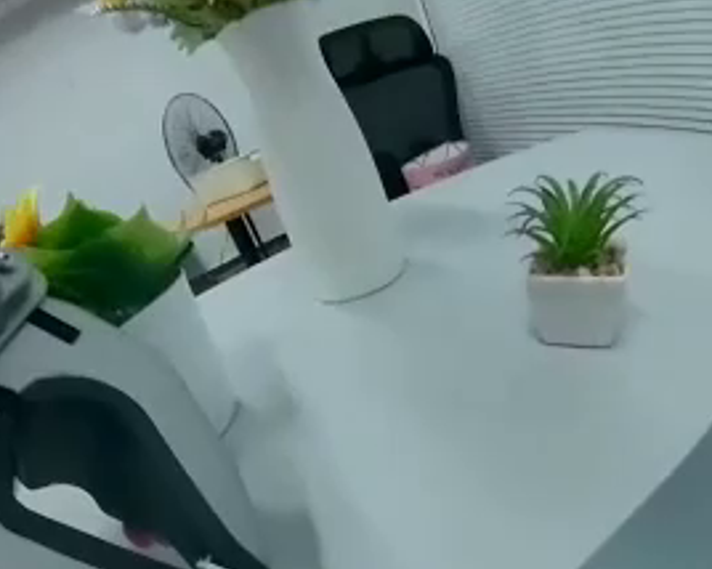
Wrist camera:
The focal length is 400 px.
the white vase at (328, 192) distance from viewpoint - 32.2 cm.
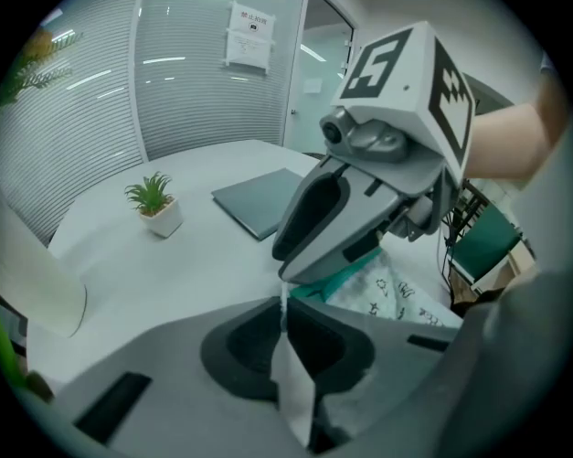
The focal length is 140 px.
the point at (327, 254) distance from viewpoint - 10.0 cm.
